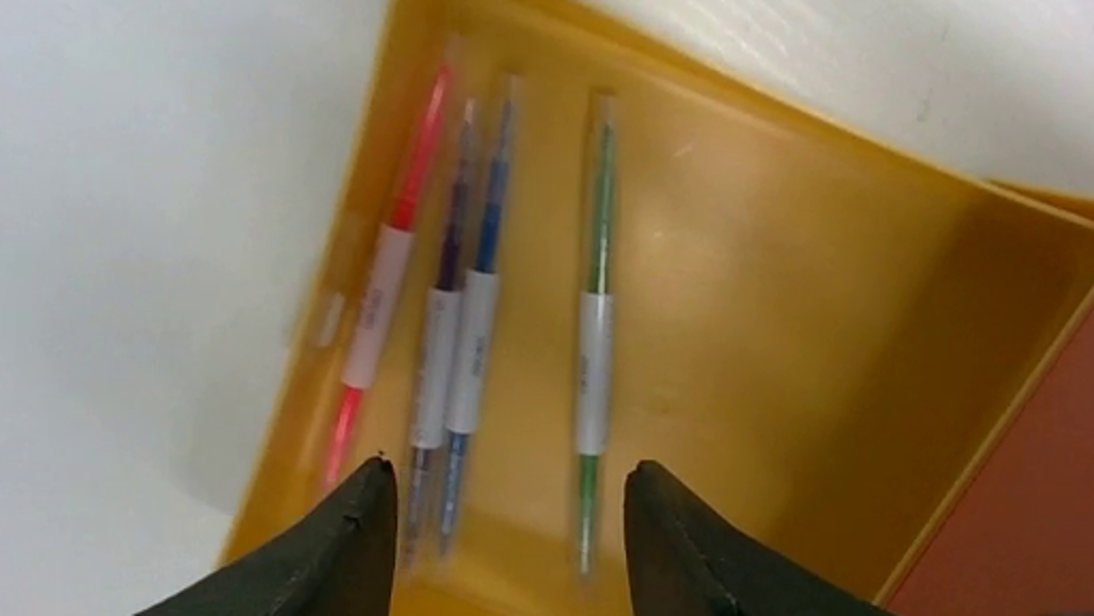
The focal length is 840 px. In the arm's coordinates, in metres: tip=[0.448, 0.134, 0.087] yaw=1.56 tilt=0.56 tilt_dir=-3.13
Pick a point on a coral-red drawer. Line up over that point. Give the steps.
Coral-red drawer: at (1088, 473)
Where the gripper would land: (518, 328)
Offset right in the image ≈ 0.105 m
Offset up in the image ≈ -0.001 m
Image right, in the arm's axes = (cos(yaw), sin(yaw)) = (cos(1.56), sin(1.56)) = (0.011, 1.000)
Image up, in the arm's axes = (-sin(yaw), cos(yaw)) = (-1.000, 0.011)
Move = offset right × image right + offset up × image up = 0.105 × (0.011, 1.000) + (-0.001) × (-1.000, 0.011) = (0.002, 0.105) m
Goal = tip + move = (0.448, 0.134) + (0.002, 0.105) = (0.450, 0.239) m
Length of the move = √(0.002² + 0.105²) = 0.105 m
Already lined up (within 0.02 m)? 0.105 ≥ 0.02, so no
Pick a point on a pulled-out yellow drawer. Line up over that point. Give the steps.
Pulled-out yellow drawer: at (810, 345)
Where the gripper would land: (518, 328)
Offset right in the image ≈ 0.085 m
Offset up in the image ≈ -0.005 m
Image right, in the arm's axes = (cos(yaw), sin(yaw)) = (cos(1.56), sin(1.56)) = (0.011, 1.000)
Image up, in the arm's axes = (-sin(yaw), cos(yaw)) = (-1.000, 0.011)
Move = offset right × image right + offset up × image up = 0.085 × (0.011, 1.000) + (-0.005) × (-1.000, 0.011) = (0.006, 0.085) m
Goal = tip + move = (0.448, 0.134) + (0.006, 0.085) = (0.454, 0.219) m
Length of the move = √(0.006² + 0.085²) = 0.085 m
Already lined up (within 0.02 m)? 0.085 ≥ 0.02, so no
